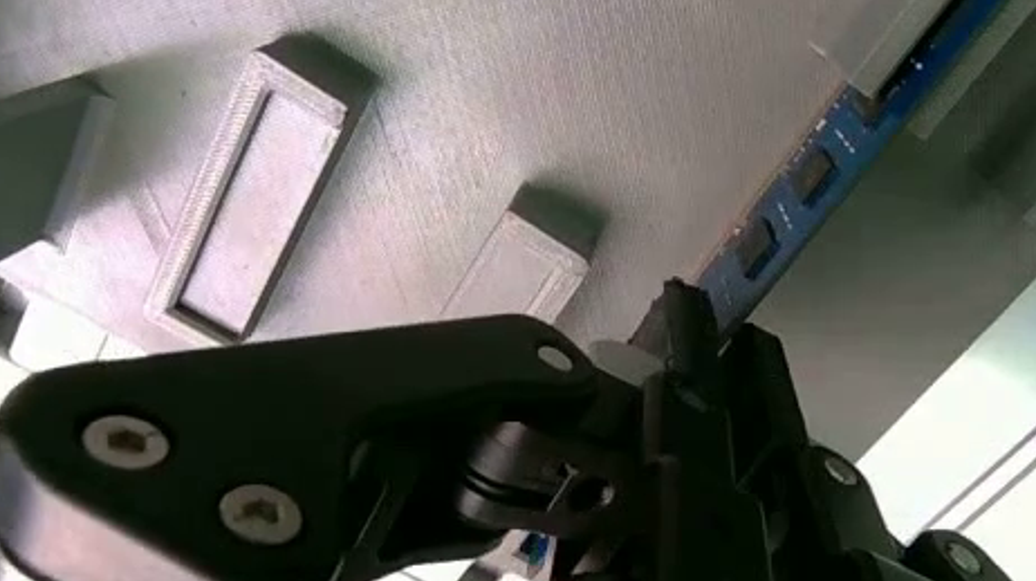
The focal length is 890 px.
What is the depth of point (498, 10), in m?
0.146
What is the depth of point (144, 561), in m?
0.067
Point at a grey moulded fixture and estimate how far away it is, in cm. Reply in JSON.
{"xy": [299, 97], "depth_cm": 14.4}
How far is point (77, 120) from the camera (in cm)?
15.5
